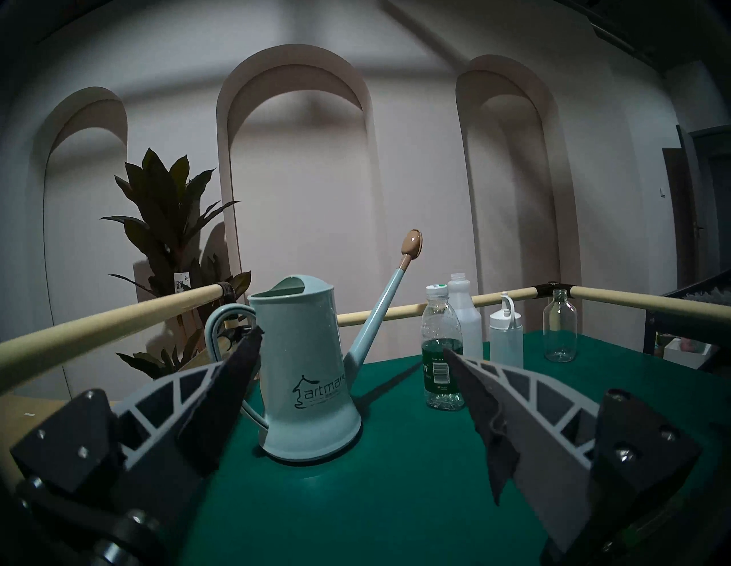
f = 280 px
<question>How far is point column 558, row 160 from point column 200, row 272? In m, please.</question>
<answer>Estimated: 2.332 m.</answer>
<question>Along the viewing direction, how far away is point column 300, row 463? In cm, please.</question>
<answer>It's roughly 31.7 cm from the lens.</answer>
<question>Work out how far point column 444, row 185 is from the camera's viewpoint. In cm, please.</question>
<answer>150.0 cm.</answer>
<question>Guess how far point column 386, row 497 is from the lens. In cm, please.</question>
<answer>About 25.3 cm.</answer>
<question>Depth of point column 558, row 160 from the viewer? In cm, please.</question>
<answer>Roughly 174.6 cm from the viewpoint.</answer>
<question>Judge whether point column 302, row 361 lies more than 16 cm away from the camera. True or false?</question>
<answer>true</answer>
